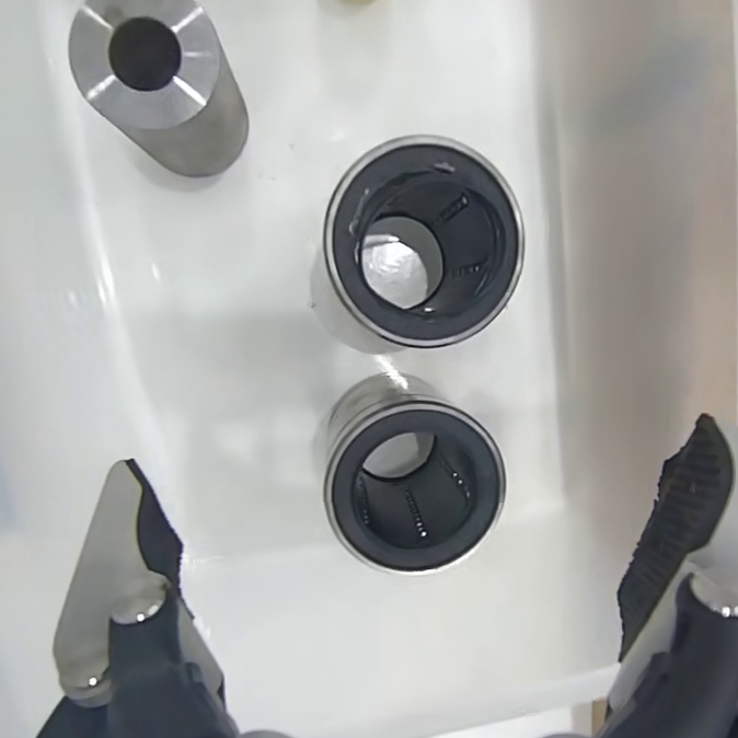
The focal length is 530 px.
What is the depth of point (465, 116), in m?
0.193
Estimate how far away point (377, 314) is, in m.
0.136
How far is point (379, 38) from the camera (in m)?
0.183
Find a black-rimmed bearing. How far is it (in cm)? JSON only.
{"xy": [442, 186], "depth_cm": 13.6}
